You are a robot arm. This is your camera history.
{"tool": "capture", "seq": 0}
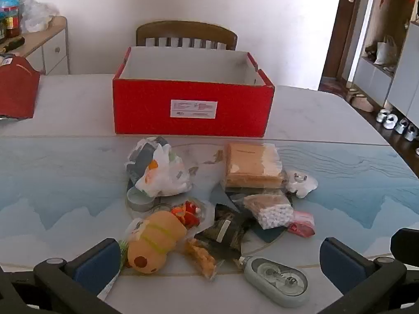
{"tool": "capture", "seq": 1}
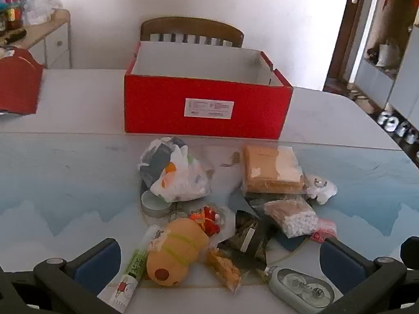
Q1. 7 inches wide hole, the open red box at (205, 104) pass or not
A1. No

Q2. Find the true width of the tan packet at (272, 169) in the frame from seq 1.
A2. Roughly 3.4 inches

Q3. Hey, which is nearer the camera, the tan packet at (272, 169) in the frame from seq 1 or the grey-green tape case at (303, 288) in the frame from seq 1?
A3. The grey-green tape case

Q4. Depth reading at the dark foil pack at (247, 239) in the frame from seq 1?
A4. Roughly 13.0 inches

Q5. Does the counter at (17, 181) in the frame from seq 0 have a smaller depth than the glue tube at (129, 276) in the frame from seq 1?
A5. No

